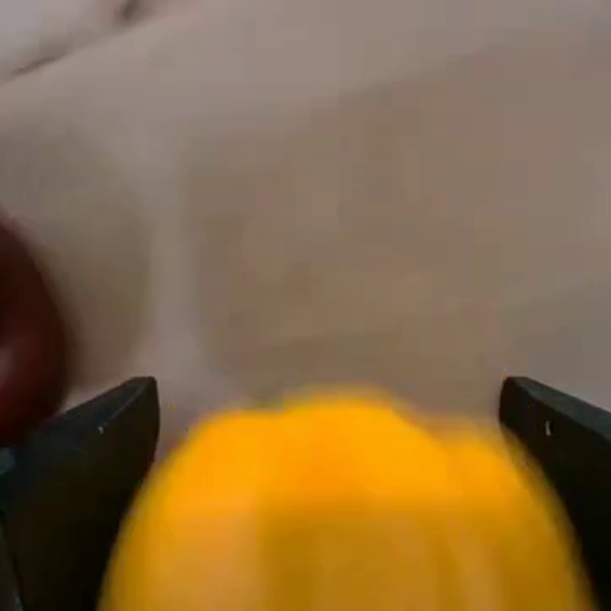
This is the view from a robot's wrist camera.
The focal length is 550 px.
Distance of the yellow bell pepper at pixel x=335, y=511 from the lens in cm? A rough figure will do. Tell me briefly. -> Roughly 7 centimetres from the viewpoint.
